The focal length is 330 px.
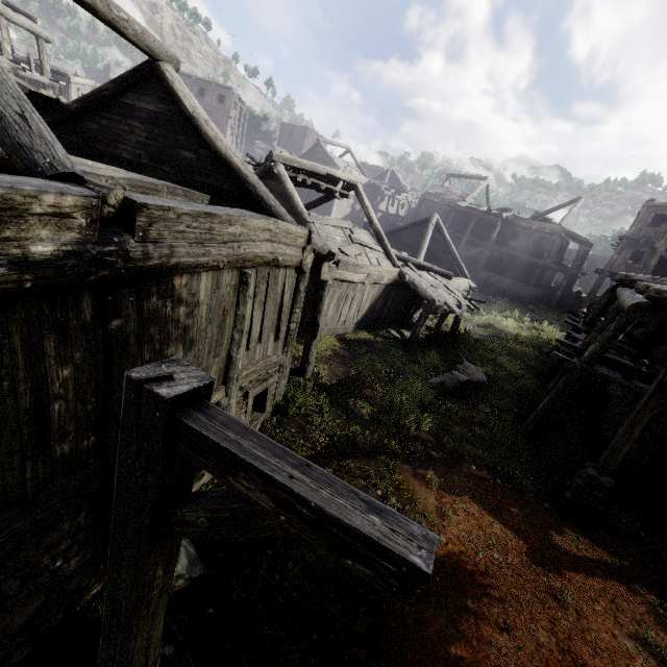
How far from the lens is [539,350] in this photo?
2011cm

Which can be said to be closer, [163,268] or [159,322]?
[163,268]

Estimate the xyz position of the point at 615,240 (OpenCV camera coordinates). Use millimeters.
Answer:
(65723, -21746, 77750)

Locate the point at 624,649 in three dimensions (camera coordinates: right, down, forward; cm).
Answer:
(519, 563, 594)

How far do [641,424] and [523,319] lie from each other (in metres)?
18.5

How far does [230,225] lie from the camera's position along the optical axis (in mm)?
4812

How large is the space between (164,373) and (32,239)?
2.05 meters

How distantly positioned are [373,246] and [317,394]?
8.37 meters

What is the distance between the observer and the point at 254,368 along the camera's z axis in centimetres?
707

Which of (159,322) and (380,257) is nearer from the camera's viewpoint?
(159,322)

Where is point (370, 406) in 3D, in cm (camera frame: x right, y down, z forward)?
(118, 234, 1060)

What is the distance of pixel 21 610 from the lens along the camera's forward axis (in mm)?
3518

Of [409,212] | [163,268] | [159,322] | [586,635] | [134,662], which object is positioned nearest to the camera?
[134,662]

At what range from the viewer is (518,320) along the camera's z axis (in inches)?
982

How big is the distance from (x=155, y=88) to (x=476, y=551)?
40.9 ft

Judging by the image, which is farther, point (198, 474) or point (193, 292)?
point (198, 474)

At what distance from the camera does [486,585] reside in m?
6.29

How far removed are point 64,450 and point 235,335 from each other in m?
2.89

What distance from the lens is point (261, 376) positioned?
7.62m

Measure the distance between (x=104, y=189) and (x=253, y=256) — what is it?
2.40 m

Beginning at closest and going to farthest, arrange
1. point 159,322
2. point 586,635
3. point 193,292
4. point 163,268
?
point 163,268 → point 159,322 → point 193,292 → point 586,635

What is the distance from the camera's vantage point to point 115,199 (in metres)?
3.33

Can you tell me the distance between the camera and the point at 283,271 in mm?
6957
